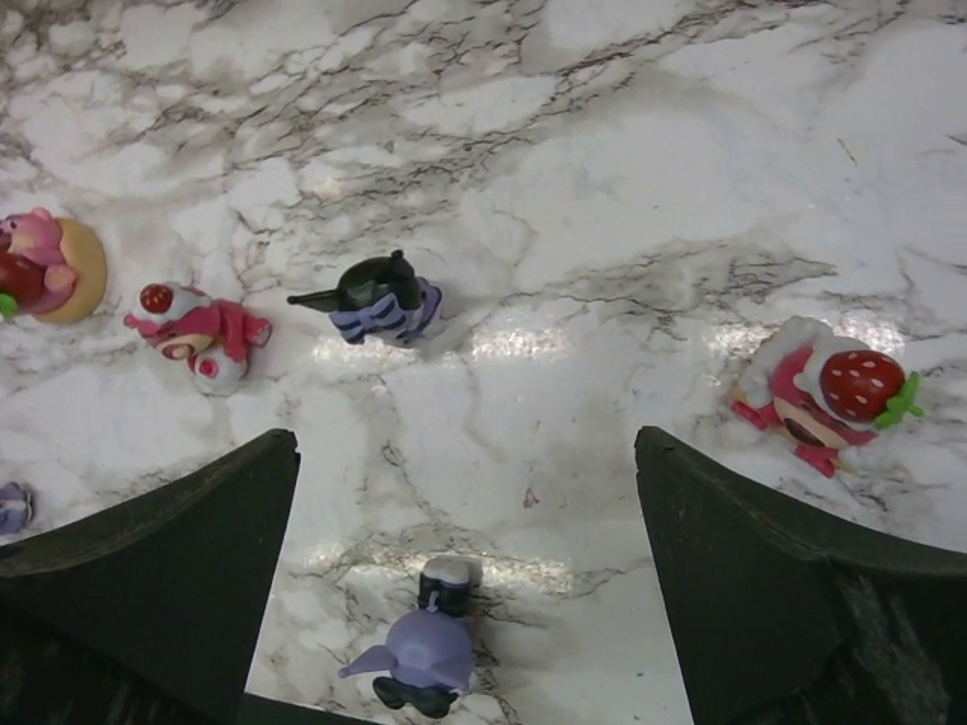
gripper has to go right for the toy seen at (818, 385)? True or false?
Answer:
true
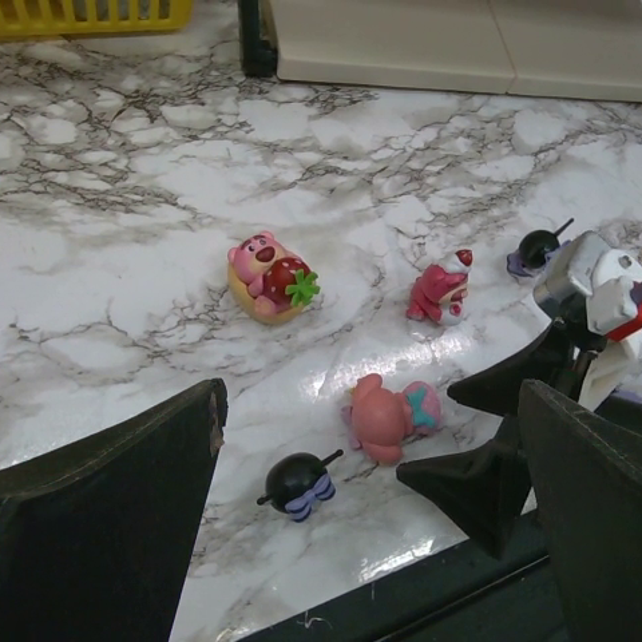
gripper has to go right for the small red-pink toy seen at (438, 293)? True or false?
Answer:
true
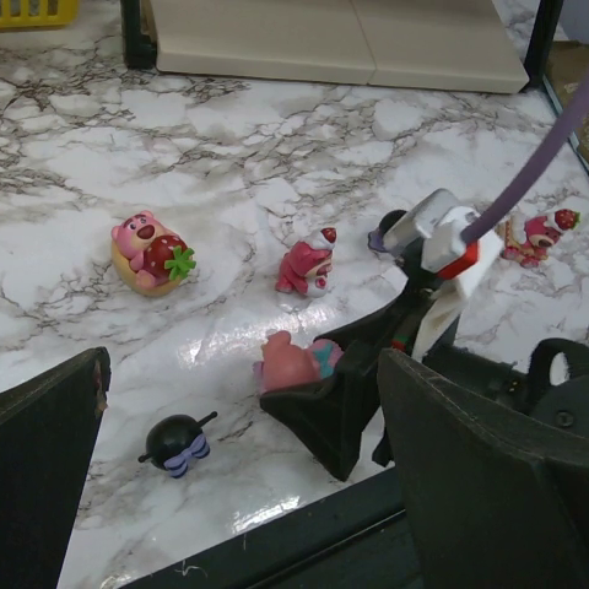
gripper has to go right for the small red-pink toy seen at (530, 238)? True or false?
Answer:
true
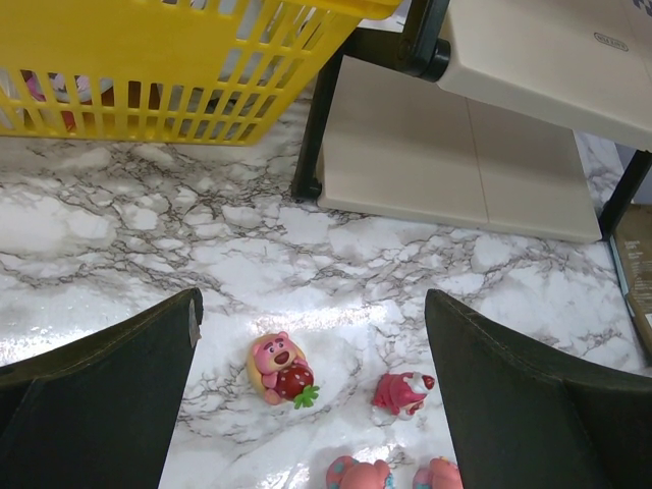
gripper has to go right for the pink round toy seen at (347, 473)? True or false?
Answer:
true
